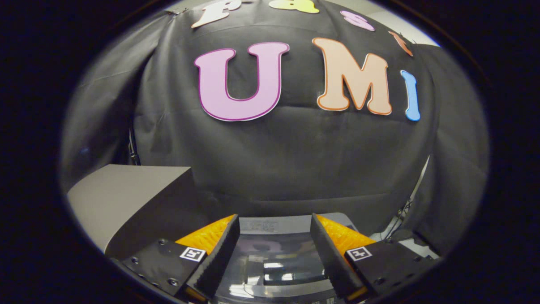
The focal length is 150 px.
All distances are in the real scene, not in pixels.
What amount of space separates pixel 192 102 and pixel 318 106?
1.337ft

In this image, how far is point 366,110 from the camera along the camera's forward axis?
39.4cm

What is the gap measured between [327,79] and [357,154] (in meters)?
0.302

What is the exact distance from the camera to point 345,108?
14.92 inches

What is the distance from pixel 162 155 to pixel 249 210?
439mm

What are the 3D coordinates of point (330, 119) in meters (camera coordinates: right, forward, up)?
(0.183, 0.411, 0.118)

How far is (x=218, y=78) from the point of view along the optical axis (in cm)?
38.8

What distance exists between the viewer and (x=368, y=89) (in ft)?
1.177

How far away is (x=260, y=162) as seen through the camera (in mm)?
475

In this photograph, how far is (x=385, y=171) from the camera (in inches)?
18.50

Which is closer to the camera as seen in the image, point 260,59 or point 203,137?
point 260,59

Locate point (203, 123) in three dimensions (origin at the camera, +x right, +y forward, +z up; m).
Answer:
(-0.220, 0.447, 0.112)

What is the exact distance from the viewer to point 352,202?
512 mm

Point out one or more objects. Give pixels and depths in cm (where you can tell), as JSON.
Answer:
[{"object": "washer lid", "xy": [275, 262]}, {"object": "wall", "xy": [293, 163], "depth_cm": 46.9}, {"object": "box", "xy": [123, 199]}]

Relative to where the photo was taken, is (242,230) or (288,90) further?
(288,90)

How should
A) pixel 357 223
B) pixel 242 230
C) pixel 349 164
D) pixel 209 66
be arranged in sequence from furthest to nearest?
pixel 357 223 → pixel 349 164 → pixel 209 66 → pixel 242 230

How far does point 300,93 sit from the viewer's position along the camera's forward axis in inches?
15.18

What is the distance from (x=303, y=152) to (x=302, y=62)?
1.049ft
